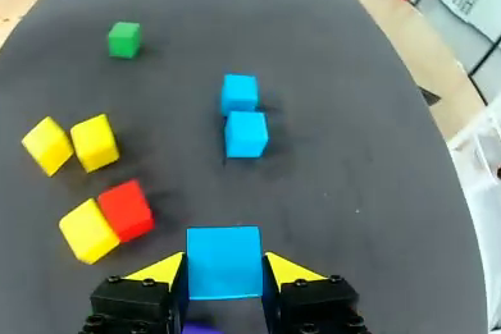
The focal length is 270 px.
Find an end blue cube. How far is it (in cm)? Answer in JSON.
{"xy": [240, 91], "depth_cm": 24.4}
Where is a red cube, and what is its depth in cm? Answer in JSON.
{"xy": [126, 209], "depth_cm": 17.0}
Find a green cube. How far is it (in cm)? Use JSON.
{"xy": [126, 33], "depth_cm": 26.2}
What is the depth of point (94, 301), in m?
0.071
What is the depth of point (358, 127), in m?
0.283
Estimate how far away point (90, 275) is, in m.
0.166
